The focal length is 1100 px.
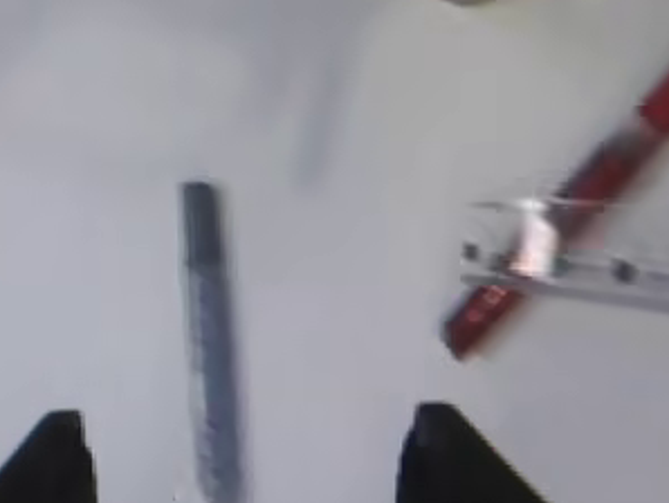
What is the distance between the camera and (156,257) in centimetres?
46.9

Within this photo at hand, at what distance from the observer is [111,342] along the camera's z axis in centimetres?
48.4

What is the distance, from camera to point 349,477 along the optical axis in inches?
15.99

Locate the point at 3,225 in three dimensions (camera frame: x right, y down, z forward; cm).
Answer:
(-16.3, -1.3, 53.3)

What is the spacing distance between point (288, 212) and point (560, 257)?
0.113m

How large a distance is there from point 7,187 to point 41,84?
0.178 ft

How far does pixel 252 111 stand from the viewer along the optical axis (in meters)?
0.441

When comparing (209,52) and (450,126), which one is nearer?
(450,126)

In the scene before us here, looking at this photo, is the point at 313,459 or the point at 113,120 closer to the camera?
the point at 313,459

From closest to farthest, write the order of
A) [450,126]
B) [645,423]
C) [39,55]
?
[645,423] < [450,126] < [39,55]

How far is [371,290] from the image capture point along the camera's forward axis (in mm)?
404

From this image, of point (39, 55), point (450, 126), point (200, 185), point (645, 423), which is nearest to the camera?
point (645, 423)

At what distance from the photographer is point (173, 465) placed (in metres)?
0.458

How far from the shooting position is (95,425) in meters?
0.488

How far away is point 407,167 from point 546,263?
0.064 m

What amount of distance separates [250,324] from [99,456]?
10.5 centimetres

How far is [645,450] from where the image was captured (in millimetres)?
343

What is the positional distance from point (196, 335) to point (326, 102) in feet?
0.350

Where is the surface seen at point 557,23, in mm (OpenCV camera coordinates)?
(73, -75, 366)

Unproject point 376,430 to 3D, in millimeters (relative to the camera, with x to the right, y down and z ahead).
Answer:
(15, 64, 400)

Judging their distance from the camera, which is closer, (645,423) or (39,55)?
(645,423)

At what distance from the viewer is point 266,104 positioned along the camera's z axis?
437 millimetres

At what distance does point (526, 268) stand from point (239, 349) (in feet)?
0.426
